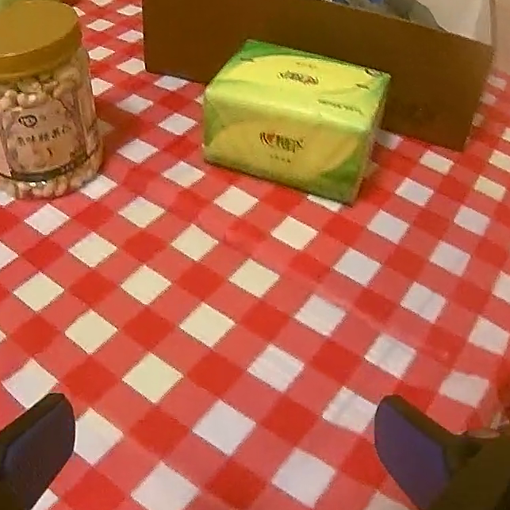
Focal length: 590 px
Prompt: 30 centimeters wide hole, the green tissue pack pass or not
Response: Yes.

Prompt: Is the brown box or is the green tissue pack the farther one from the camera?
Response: brown box

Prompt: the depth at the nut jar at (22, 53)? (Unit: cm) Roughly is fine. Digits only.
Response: 38

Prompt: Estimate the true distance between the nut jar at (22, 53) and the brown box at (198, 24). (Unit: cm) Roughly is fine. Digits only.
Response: 22

